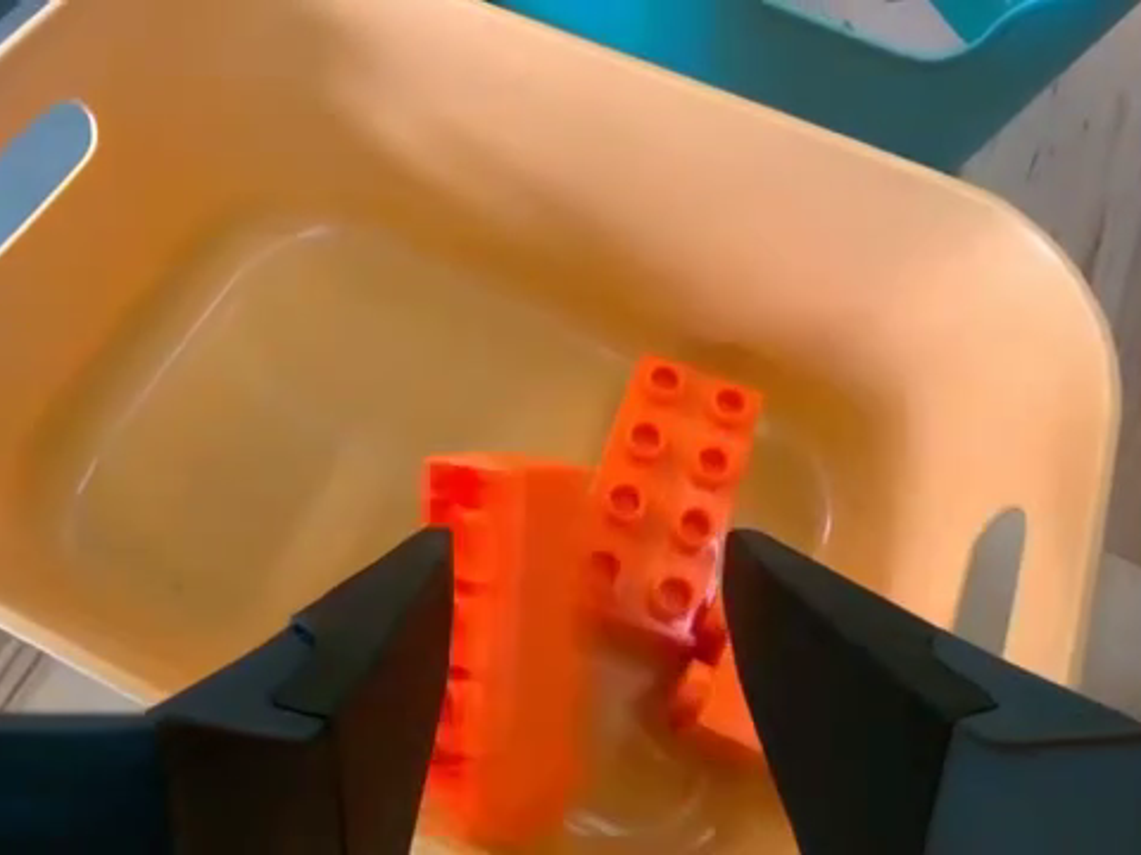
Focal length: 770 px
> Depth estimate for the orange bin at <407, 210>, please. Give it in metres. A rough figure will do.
0.20 metres
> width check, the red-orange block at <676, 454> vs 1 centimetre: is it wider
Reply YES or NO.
YES
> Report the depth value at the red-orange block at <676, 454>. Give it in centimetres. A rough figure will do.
17 centimetres
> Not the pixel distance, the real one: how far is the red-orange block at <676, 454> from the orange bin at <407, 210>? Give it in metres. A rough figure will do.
0.10 metres
